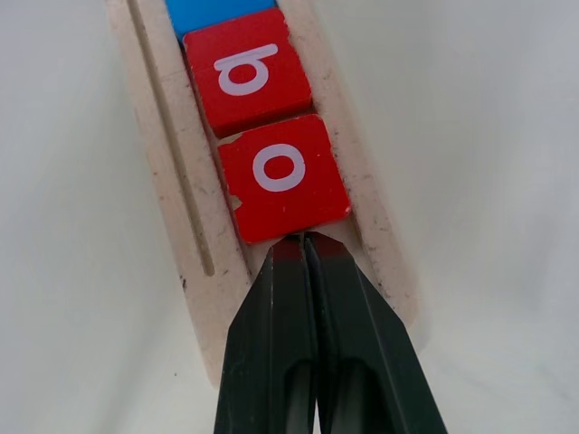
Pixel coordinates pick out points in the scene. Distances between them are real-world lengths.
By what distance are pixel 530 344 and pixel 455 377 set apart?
2.6cm

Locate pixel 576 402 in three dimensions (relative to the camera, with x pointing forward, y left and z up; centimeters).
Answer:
(10.4, -8.6, -5.5)

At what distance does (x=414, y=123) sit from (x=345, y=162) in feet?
0.100

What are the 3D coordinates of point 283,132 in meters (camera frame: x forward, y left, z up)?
(0.100, 0.000, 0.024)

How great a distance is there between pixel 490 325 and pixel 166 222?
102 millimetres

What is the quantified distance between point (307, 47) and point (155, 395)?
118mm

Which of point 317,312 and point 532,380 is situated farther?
point 532,380

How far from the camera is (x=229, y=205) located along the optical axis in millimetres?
101

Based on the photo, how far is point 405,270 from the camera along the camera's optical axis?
0.327 ft

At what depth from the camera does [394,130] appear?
0.378ft

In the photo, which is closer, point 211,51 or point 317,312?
point 317,312

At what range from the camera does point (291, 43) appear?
0.345 ft

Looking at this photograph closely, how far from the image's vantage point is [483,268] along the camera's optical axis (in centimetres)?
10.8

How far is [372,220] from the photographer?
10.1 cm

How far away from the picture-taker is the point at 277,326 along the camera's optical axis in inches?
2.40

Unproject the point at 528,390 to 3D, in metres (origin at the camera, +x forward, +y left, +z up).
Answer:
(0.105, -0.073, -0.052)

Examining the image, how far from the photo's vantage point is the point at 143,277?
11.0 centimetres

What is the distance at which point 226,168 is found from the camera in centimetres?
9.9

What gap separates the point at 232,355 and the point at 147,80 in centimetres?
9.0

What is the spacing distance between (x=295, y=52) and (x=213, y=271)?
0.068 meters

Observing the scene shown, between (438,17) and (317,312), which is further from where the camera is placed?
(438,17)
